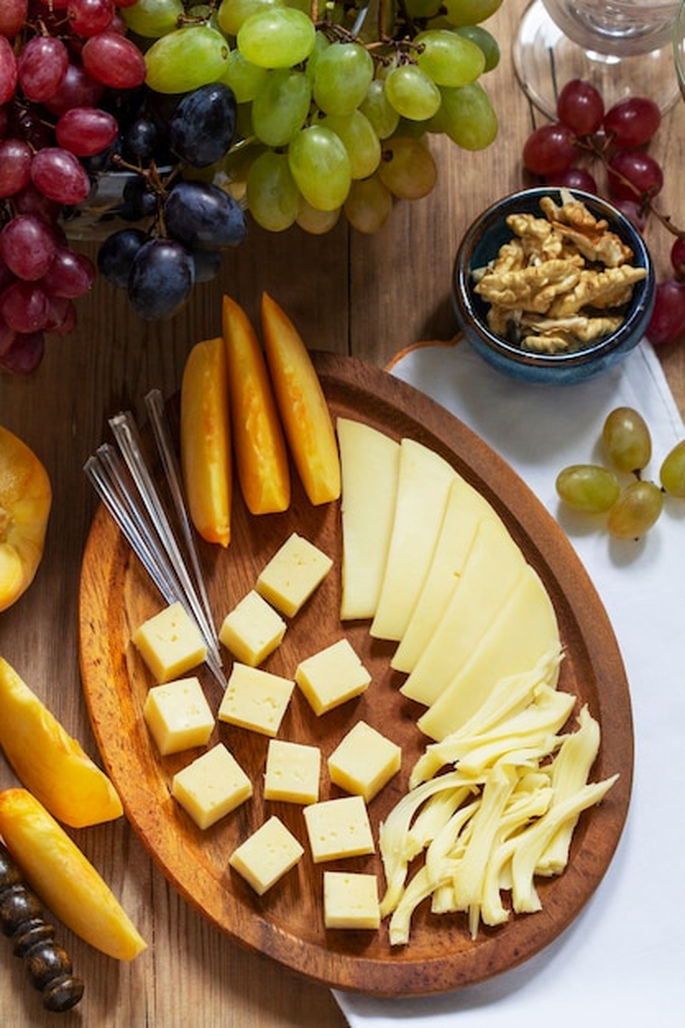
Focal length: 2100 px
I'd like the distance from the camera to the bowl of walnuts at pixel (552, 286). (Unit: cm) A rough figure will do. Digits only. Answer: 98
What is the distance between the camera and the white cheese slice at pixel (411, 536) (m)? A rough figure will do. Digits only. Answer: 0.98
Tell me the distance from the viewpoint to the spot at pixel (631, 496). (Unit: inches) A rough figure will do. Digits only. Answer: 39
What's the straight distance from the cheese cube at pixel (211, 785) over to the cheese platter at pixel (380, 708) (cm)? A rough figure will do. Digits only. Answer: 9
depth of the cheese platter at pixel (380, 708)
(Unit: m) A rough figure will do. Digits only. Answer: 0.97
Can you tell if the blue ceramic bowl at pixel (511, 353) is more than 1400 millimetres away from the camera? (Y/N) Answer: N
